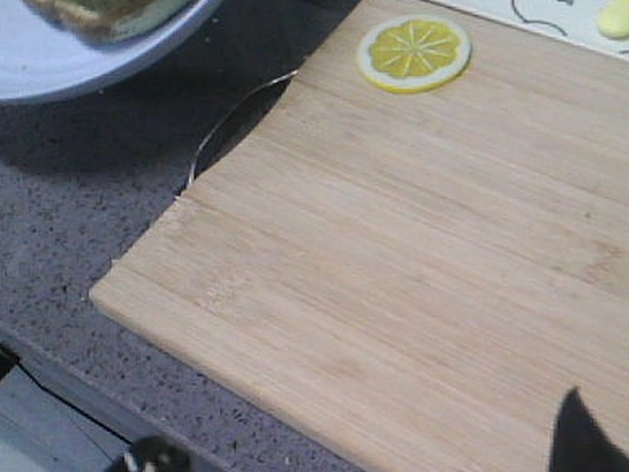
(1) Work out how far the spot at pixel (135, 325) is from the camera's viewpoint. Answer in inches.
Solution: 13.6
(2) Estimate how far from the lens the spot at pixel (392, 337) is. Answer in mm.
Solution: 317
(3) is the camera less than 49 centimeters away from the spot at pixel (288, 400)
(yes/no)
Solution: Yes
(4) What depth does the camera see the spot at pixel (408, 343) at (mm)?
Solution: 314
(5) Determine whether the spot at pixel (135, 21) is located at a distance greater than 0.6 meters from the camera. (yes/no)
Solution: No
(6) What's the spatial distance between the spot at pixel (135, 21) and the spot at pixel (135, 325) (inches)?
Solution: 6.0
